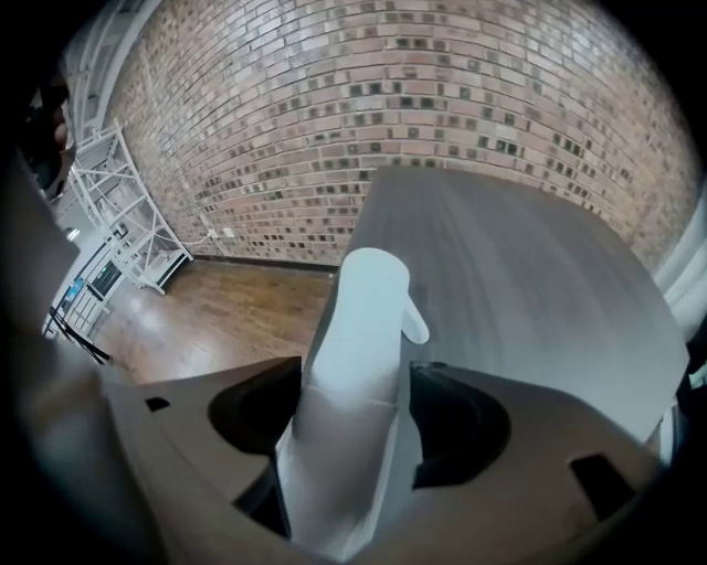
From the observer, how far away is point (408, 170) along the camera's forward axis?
1.552 feet

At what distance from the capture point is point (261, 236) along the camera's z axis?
1.112 meters

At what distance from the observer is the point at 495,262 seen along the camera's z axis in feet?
0.574

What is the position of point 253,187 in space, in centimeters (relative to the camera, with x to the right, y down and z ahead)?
(-59.7, -54.0, 82.0)

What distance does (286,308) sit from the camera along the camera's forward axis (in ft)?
3.391

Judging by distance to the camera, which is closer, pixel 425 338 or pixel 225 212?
pixel 425 338

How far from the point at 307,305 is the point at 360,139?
0.939 meters

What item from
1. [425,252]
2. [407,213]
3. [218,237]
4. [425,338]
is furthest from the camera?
[218,237]

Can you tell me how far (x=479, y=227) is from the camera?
22.6cm

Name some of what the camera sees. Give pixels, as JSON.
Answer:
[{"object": "white spray bottle", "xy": [359, 363]}, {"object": "dark grey table", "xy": [518, 265]}]

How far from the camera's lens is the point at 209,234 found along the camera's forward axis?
1212mm

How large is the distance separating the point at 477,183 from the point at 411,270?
438 mm

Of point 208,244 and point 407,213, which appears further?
point 208,244

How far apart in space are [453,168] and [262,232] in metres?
1.195

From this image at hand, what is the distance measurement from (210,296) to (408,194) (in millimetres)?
1634

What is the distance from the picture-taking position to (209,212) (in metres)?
1.025

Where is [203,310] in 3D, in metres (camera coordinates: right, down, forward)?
(-1.233, 0.263, 1.072)

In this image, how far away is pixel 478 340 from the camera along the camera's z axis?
11.9 centimetres
